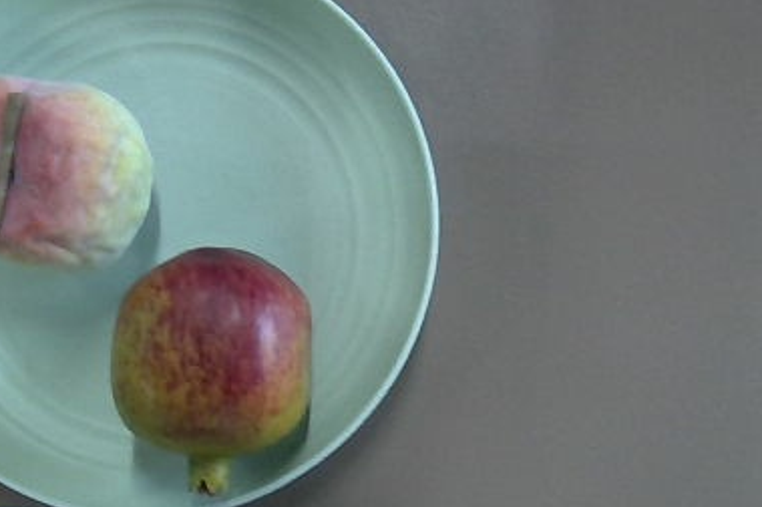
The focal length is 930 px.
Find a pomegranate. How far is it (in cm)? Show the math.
Pixel: (212, 345)
Edges: (136, 434), (290, 280)
Size in the image = √((290 − 136)² + (434 − 280)²) = 218 px
Real size ≈ 7.6 cm
Depth = focal length × real size / size in the image = 930 × 7.6 / 218 = 32.4 cm
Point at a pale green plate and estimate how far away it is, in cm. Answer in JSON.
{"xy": [278, 117], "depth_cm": 38.0}
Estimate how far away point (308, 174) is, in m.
0.38
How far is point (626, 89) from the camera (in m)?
0.38
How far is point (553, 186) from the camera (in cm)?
37.7
